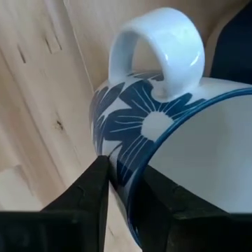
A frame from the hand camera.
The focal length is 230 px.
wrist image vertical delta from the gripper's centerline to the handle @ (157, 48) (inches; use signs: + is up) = 2.1
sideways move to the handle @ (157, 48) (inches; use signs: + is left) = -0.5
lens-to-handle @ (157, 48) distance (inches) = 3.3
